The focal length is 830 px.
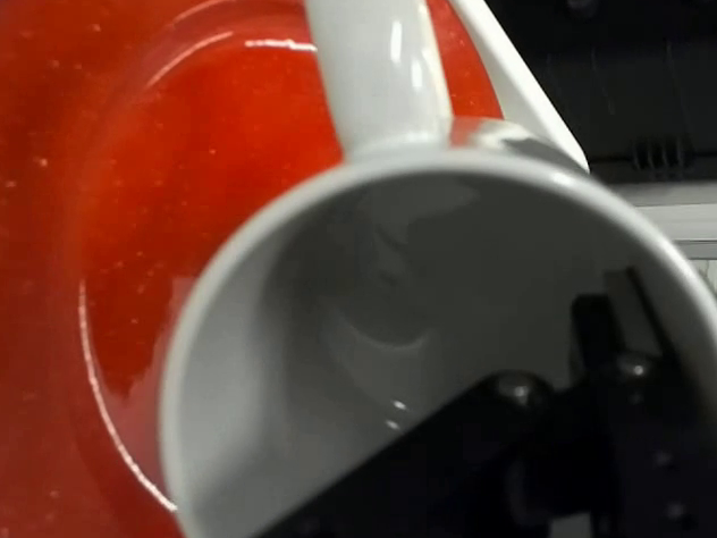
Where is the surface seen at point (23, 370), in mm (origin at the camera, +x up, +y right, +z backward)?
(-21, -70, -194)

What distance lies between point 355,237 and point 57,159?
7.0 cm

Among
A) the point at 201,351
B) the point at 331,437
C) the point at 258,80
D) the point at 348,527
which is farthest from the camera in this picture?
the point at 258,80

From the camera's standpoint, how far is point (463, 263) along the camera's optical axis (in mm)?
192

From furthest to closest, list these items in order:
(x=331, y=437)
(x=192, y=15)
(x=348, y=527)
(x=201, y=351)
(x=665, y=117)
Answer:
(x=665, y=117) → (x=192, y=15) → (x=331, y=437) → (x=201, y=351) → (x=348, y=527)

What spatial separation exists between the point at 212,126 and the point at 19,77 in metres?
0.066

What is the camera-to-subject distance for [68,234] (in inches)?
8.24

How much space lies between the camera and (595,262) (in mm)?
172

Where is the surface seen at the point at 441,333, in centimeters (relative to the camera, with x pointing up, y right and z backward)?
(-1.6, 2.0, -20.2)

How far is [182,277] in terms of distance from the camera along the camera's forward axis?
24.5 cm

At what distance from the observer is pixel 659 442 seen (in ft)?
0.322

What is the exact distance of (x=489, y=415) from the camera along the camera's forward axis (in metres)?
0.113

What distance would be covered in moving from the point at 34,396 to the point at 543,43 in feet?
4.321

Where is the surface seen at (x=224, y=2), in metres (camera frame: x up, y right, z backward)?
(0.075, -0.037, -0.242)

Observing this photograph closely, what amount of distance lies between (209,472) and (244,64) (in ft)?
0.472

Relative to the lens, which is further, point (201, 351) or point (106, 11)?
point (106, 11)

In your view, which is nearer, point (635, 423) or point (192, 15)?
point (635, 423)

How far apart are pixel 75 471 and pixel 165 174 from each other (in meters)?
0.080

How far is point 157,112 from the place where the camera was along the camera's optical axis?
233mm

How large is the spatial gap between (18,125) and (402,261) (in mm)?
86

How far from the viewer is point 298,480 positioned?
170 mm

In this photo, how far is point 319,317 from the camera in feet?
0.625

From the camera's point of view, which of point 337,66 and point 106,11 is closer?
point 337,66
